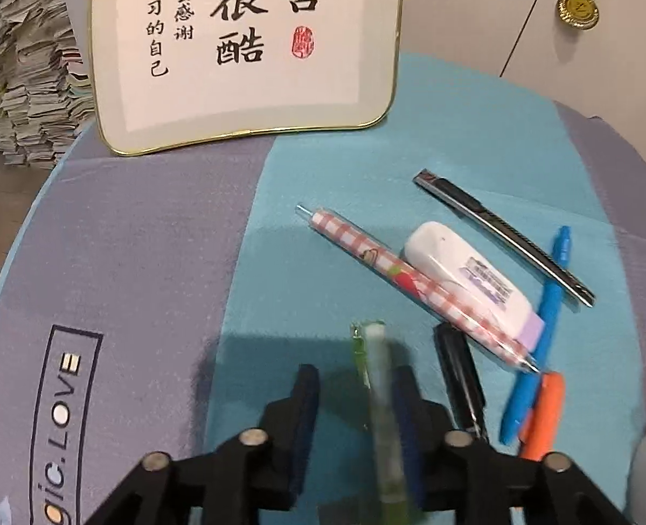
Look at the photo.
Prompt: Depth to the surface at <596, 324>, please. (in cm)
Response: 14.3 cm

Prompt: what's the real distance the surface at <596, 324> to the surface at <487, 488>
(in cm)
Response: 15.5 cm

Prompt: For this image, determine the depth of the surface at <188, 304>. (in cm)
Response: 14.2 cm

